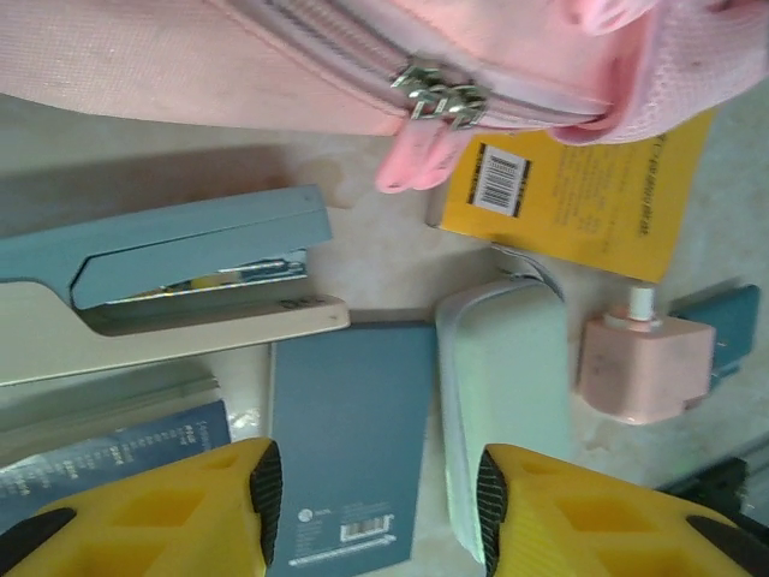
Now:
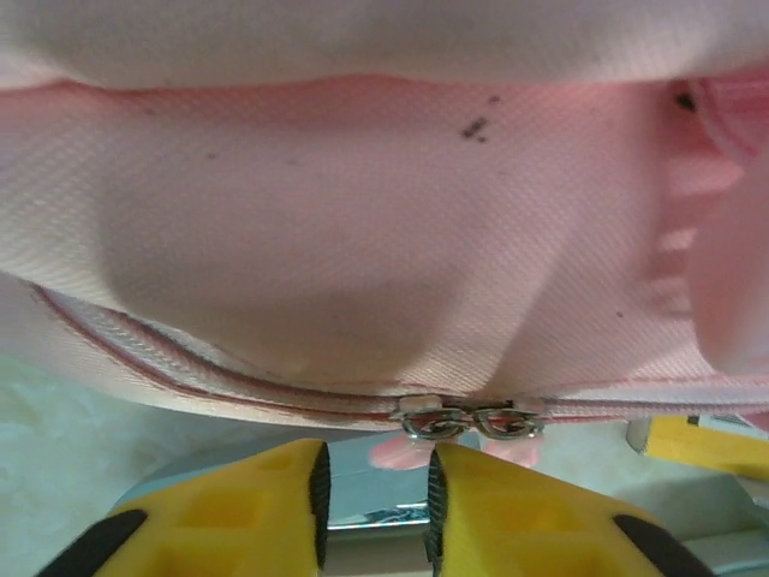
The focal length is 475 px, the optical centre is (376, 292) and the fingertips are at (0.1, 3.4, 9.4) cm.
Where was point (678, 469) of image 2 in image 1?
[458, 242]
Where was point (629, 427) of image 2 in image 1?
[429, 204]
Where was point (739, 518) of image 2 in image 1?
[492, 276]
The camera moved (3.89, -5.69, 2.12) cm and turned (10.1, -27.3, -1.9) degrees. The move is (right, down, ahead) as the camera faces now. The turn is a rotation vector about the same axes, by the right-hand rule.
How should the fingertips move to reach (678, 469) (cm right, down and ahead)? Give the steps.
Same point in image 1: (458, 242)
Lens distortion: small
Without the rotation = (458, 242) rotated by (-10.1, 27.3, 1.9) degrees = (736, 334)
Parallax in y = 334 - 469 = -135 px
Pixels from centre = 334 - 292 = 42 px
Depth = (focal length × move down - pixels from centre × move ahead) / parallax = (475 × (-5.69) - 42 × 2.12) / (-135) = (-2702.75 - 89.04) / (-135) = -2791.79 / (-135) = 20.7 cm
Right of the camera ≈ 13.4 cm
Down from the camera ≈ 7.8 cm
From the fingertips = (right, down, depth) - fingertips = (13.4, 7.8, 20.7) - (0.1, 3.4, 9.4) = (13.3, 4.4, 11.3) cm
Would the fingertips close on that exact spot? no
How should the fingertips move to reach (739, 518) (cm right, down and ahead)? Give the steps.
Same point in image 1: (492, 276)
Lens distortion: small
Without the rotation = (492, 276) rotated by (-10.1, 27.3, 1.9) degrees = (793, 379)
Parallax in y = 379 - 518 = -139 px
Pixels from centre = 379 - 292 = 87 px
Depth = (focal length × move down - pixels from centre × move ahead) / parallax = (475 × (-5.69) - 87 × 2.12) / (-139) = (-2702.75 - 184.44) / (-139) = -2887.19 / (-139) = 20.8 cm
Right of the camera ≈ 16.2 cm
Down from the camera ≈ 10.0 cm
From the fingertips = (right, down, depth) - fingertips = (16.2, 10.0, 20.8) - (0.1, 3.4, 9.4) = (16.1, 6.6, 11.4) cm
Would the fingertips close on that exact spot? no
